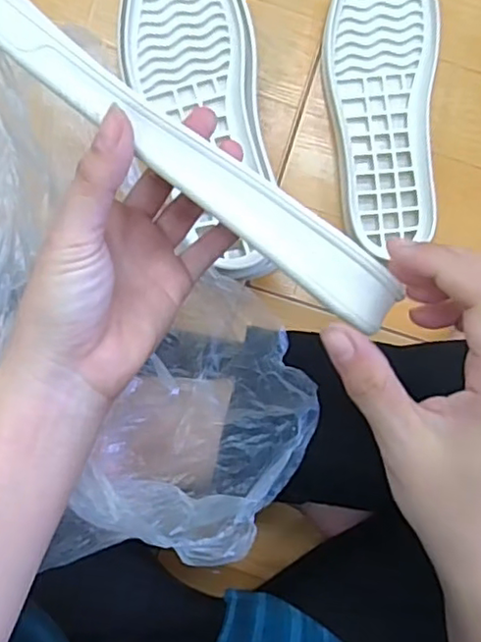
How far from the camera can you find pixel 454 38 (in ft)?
1.83

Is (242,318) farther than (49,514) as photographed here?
Yes

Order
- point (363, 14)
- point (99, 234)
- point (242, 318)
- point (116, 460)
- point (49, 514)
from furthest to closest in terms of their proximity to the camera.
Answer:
point (363, 14) > point (242, 318) > point (116, 460) > point (49, 514) > point (99, 234)

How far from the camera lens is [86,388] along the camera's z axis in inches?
11.43

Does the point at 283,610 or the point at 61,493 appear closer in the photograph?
the point at 61,493

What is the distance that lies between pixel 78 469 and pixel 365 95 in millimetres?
407

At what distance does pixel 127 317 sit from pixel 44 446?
2.82 inches

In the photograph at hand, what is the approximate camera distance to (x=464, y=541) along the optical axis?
263 millimetres

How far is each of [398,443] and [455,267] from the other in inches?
3.00

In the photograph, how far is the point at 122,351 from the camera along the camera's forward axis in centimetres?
29.4

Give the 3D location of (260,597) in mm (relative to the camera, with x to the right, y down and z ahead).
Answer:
(13, 185, 410)

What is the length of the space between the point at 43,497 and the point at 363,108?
1.371 feet

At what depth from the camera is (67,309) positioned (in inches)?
10.65

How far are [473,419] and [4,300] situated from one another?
220 mm

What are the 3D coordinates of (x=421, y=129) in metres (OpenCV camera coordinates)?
(0.153, -0.161, 0.538)

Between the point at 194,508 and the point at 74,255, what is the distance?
0.19 metres

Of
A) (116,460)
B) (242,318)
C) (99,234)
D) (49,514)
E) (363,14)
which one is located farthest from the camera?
(363,14)

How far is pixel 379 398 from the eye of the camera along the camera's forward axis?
0.26 m

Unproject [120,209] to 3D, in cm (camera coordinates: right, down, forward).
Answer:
(-6.2, -5.7, 32.2)

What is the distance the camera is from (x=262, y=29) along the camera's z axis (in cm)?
55.9

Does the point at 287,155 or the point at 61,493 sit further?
the point at 287,155

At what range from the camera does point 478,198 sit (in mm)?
553

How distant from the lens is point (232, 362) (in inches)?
16.87
